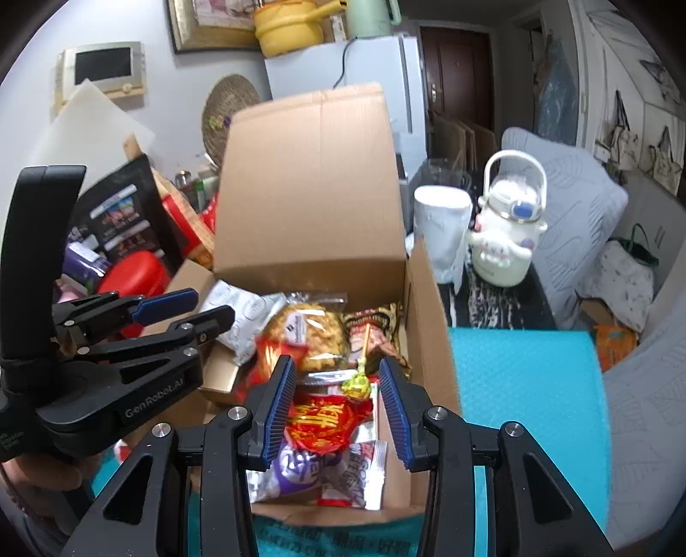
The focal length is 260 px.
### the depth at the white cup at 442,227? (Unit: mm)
The depth is 315 mm.

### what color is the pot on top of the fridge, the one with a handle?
yellow

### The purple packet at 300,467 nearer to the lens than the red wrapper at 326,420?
Yes.

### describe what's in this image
A gripper reaches toward an open cardboard box of packaged snacks on a table in a cluttered home, with more household items around it.

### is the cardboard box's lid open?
yes, it's open

